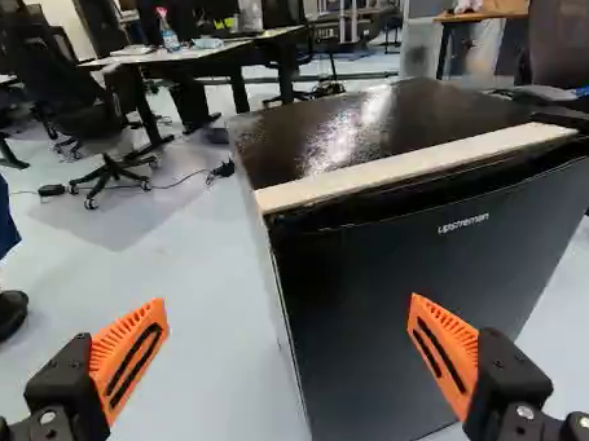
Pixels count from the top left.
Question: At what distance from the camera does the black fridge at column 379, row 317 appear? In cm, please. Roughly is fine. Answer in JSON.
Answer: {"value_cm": 43}

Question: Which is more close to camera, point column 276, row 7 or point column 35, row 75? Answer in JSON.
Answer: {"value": "point column 35, row 75"}

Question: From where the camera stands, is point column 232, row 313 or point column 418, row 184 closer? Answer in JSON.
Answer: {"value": "point column 418, row 184"}

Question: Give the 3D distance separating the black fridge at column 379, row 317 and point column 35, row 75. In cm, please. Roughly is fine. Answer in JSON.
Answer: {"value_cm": 206}

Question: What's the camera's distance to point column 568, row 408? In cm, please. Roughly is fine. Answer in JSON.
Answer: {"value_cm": 81}

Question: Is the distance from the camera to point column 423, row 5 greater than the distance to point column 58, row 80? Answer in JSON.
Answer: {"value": true}

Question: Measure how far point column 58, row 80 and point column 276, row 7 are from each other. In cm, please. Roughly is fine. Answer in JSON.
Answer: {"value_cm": 185}

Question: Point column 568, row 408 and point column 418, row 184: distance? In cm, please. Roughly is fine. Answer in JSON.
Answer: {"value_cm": 94}

